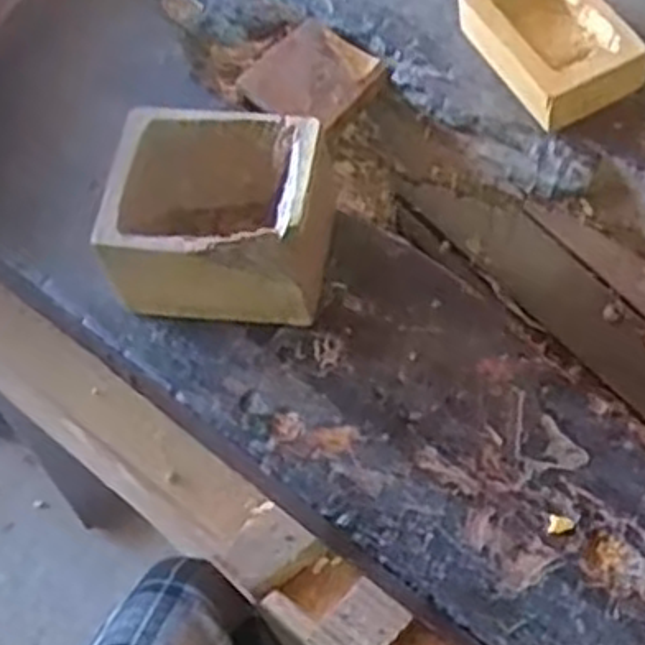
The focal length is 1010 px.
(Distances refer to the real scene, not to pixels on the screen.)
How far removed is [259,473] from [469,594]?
0.116 m

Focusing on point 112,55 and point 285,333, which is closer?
point 285,333

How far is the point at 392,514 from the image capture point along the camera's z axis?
0.460 meters

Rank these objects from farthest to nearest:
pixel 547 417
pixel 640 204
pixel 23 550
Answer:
pixel 23 550 > pixel 640 204 > pixel 547 417

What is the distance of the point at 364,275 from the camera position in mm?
533

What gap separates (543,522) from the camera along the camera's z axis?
1.471ft

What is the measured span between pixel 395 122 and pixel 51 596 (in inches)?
31.24

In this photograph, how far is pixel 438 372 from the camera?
496 millimetres

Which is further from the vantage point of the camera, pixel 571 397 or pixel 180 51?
pixel 180 51

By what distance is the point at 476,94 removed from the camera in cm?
58.7

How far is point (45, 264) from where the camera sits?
1.827 feet

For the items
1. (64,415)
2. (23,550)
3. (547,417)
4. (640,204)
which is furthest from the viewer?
(23,550)

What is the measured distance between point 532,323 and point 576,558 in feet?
1.869

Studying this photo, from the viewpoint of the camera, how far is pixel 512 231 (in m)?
0.965

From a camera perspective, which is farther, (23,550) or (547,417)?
(23,550)

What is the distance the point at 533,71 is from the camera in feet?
1.800

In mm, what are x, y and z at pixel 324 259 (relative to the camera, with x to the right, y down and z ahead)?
(2, -32, 538)

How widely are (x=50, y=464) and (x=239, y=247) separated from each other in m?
0.850

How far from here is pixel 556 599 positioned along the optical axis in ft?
1.413

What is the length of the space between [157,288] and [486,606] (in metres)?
0.219

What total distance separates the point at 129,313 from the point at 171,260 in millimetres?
54

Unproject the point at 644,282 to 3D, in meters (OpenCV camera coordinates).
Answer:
(0.298, -0.037, 0.929)

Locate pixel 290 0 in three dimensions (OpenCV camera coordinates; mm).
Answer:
(-18, -194, 646)
